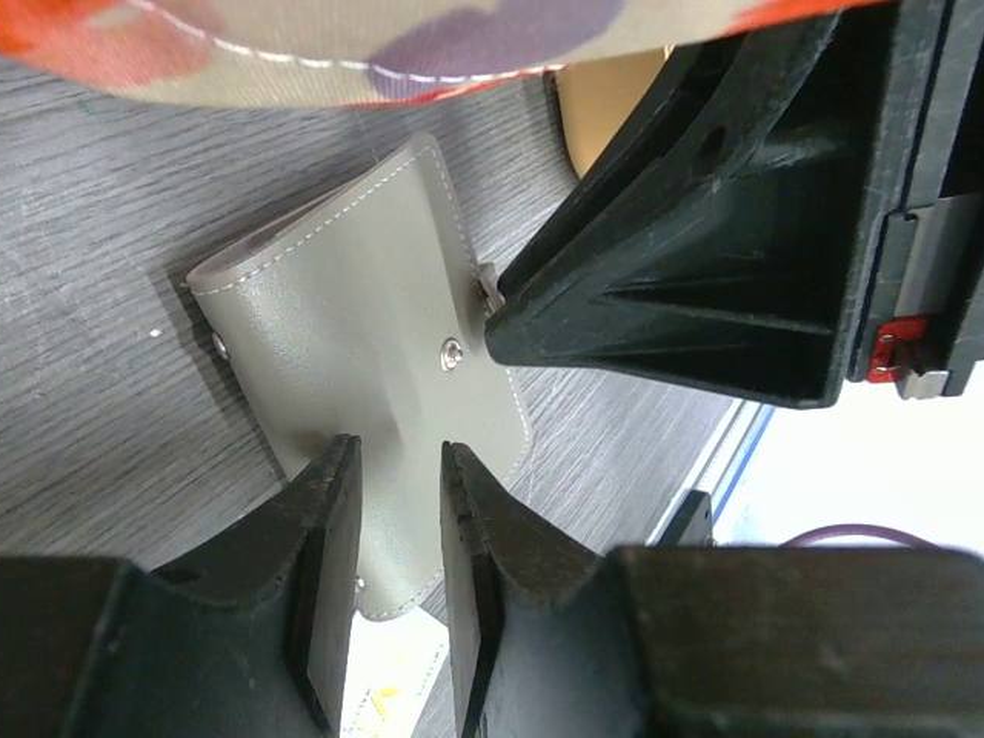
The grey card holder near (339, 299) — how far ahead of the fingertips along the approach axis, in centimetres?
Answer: 2.2
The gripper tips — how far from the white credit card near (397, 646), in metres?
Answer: 0.086
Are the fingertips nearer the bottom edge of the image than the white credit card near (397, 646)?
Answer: no
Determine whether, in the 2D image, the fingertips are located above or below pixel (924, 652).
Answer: above
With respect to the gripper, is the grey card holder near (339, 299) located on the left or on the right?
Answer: left
